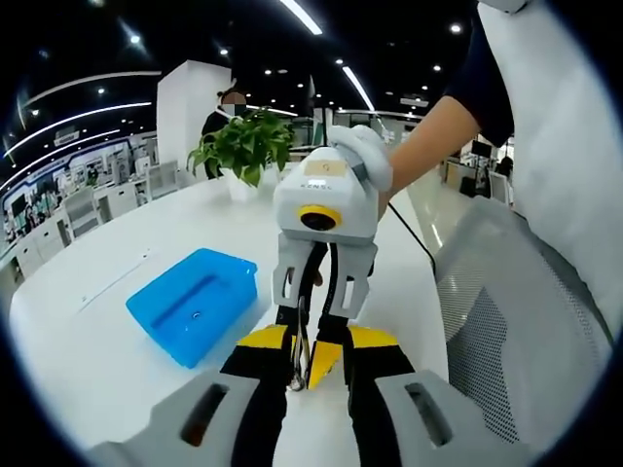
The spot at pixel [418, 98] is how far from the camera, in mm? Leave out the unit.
4195
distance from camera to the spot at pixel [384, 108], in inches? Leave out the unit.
188.0
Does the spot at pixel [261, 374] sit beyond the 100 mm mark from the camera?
No
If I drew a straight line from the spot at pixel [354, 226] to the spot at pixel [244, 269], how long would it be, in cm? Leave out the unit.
19.3
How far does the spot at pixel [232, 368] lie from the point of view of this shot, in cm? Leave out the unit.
6.1
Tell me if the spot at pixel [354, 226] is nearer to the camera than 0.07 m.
No
